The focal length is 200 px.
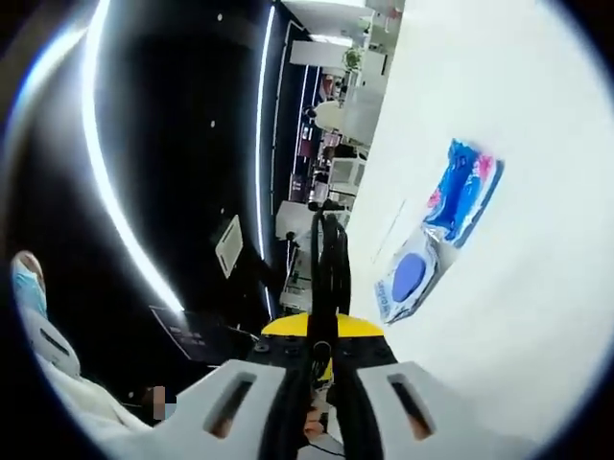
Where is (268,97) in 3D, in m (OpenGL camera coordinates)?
(-1.166, 2.965, -3.965)

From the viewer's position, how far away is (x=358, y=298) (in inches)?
26.19

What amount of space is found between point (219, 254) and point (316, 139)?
2558mm

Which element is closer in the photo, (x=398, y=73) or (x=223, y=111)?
(x=398, y=73)

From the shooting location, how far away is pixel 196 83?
180.9 cm

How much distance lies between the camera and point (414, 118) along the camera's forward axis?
413mm

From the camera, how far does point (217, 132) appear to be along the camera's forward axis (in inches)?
103.43

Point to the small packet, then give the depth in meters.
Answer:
(460, 192), 0.213 meters

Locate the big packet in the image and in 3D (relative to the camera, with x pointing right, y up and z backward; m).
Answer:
(413, 273), at (0.163, -0.086, -0.312)

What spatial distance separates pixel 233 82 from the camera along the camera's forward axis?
255.0 cm

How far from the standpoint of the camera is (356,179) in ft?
9.288

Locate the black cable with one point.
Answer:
(329, 264)

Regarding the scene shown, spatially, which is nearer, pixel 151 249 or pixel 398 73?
pixel 398 73

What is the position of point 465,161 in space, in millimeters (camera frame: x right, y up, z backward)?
(184, 77, -193)

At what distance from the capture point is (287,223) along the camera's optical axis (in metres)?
5.941

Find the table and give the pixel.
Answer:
[518,95]

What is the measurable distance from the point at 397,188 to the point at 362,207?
44.4 centimetres

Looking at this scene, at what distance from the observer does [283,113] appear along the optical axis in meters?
4.961

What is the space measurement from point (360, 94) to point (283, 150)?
437.4cm

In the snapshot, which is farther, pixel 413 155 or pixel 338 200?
pixel 338 200

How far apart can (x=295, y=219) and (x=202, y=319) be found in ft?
17.166
